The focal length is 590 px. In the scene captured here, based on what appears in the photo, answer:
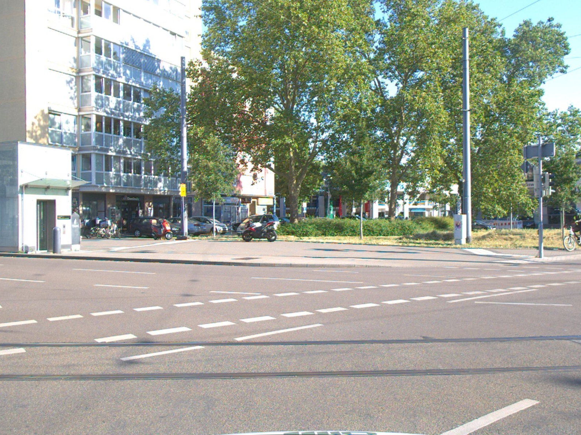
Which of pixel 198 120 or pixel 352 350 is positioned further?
pixel 198 120

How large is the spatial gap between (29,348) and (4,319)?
2.29 m

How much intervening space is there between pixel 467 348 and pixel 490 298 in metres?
3.92

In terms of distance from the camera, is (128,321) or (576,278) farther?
(576,278)

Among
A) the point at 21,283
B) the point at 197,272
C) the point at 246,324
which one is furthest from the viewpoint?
the point at 197,272

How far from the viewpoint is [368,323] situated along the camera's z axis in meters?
8.15

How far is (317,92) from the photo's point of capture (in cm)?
4318

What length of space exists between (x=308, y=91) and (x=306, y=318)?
38.5 metres

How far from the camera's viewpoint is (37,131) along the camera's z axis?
3974 centimetres

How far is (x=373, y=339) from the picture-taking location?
7.28m

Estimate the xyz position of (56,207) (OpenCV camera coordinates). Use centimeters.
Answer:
(-991, -39, 2501)

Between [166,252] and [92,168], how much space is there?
20.6m

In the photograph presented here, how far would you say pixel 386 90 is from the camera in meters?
48.1

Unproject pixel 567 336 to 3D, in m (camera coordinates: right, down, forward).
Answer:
(3.41, 1.40, 7.19)

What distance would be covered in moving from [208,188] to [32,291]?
75.5ft

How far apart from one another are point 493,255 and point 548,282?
9519 mm

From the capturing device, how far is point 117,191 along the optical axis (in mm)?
44672

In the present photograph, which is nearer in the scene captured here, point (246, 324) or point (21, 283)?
point (246, 324)

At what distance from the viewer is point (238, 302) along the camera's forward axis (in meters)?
10.1

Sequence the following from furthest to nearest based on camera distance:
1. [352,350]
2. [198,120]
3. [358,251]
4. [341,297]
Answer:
1. [198,120]
2. [358,251]
3. [341,297]
4. [352,350]

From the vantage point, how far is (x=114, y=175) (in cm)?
4459

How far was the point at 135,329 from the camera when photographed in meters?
7.92

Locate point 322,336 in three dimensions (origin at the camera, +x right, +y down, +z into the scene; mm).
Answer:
(405, 1434, 7401)
